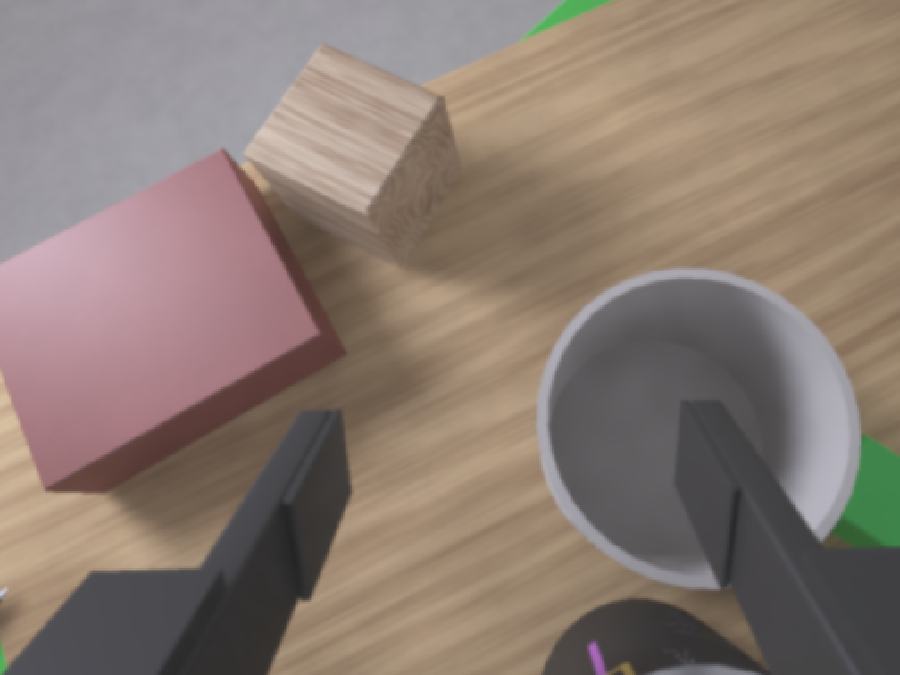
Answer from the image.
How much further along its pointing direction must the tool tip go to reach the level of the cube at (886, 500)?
Estimated 5 cm.
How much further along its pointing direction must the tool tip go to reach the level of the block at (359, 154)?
Estimated 11 cm.
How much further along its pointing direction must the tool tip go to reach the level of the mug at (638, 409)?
Estimated 10 cm.
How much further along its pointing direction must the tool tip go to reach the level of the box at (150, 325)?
Estimated 10 cm.
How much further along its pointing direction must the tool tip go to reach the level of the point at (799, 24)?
Estimated 20 cm.
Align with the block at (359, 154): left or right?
I'd say left.
